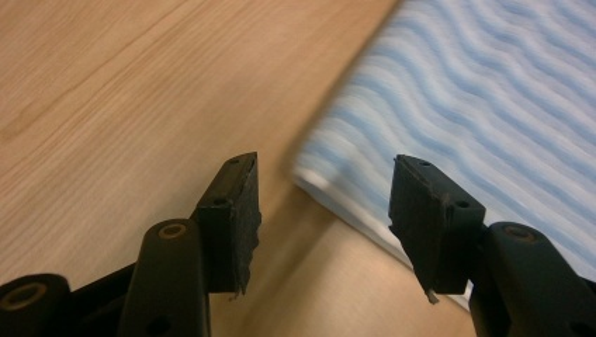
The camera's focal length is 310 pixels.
Checking: how far is point (356, 106) from my camera right now? -> 15.4 cm.
Find the distance between point (532, 55) and point (248, 89). -> 15.9 cm.
So how far away from us is point (308, 157) in this picture? -> 14.6 cm.
Camera-to-point (26, 128) range? -> 13.6 cm.
Give me the depth of point (532, 55). -> 17.0 cm.
20 cm — is point (83, 111) closer than that to the camera? Reply YES or NO. -> YES.
Of point (248, 89) and point (450, 207), which lies nearer to the camera? -> Point (450, 207).
need distance point (26, 128) to point (83, 111) -> 2.5 cm.
